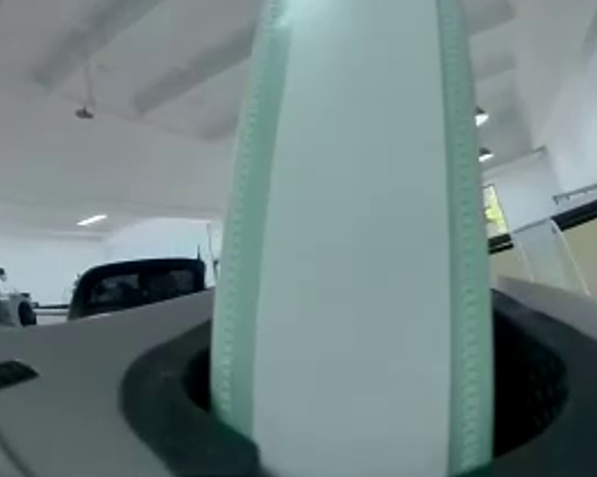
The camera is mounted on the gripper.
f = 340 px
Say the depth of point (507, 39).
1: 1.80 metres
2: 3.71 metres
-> 2
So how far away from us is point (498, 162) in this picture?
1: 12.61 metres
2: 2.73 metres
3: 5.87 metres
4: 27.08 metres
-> 3
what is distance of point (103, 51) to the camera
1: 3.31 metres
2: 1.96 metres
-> 1
